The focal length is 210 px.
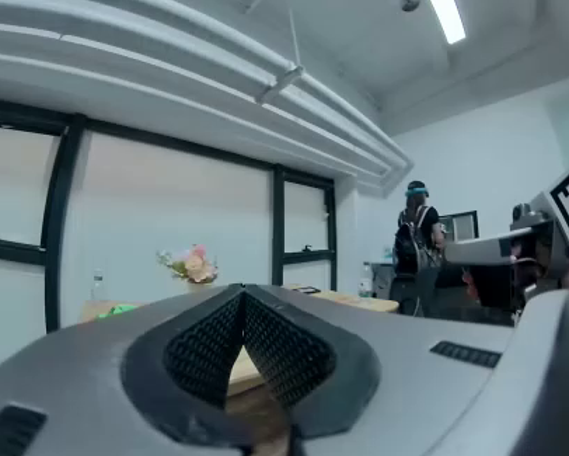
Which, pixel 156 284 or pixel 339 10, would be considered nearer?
pixel 156 284

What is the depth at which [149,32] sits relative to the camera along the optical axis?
59.8 centimetres

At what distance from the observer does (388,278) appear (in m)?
2.722

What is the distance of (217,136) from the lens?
1379 mm

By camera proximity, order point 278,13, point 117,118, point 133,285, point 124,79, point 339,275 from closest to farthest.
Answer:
point 124,79 → point 117,118 → point 133,285 → point 278,13 → point 339,275

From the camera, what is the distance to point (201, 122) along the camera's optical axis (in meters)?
1.201

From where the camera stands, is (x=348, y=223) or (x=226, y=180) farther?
(x=348, y=223)

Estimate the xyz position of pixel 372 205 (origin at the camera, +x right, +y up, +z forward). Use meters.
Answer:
(1.219, 0.282, 2.904)

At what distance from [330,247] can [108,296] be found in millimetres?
2279

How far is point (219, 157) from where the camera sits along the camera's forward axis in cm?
163.0

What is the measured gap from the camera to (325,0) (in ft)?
4.673

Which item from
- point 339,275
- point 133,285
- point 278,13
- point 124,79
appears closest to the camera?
point 124,79

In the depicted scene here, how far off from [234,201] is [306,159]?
772mm

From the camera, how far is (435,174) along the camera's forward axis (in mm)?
2716

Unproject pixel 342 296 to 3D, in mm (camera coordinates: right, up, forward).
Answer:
(363, -429, 1334)

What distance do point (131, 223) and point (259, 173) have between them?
1.224 m

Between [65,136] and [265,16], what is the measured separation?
222.2cm

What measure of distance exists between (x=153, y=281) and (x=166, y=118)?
3.672 feet

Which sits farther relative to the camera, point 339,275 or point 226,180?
point 339,275

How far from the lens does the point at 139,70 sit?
0.828 metres

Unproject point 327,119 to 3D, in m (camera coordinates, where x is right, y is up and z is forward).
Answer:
(0.376, 0.865, 1.592)

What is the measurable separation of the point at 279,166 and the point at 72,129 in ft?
5.708

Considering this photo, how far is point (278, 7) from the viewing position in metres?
1.459
